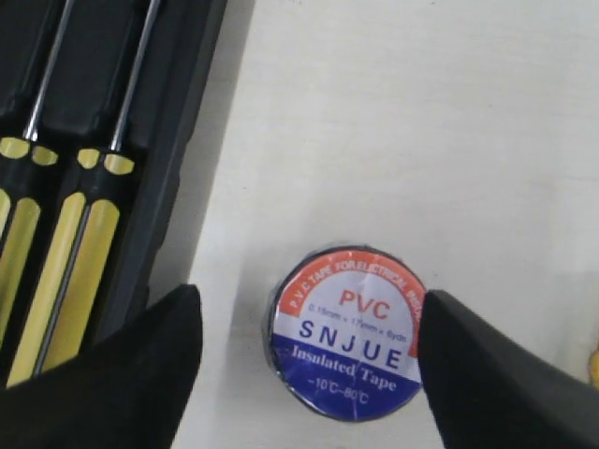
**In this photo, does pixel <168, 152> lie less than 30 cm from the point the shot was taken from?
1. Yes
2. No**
1

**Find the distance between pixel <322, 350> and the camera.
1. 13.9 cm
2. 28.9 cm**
1

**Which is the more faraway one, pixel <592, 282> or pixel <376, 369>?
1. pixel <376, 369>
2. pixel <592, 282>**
2

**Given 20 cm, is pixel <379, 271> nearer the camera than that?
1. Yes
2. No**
1

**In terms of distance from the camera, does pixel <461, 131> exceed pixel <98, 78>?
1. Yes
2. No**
1

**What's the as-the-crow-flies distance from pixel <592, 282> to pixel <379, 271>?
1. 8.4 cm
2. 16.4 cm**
1

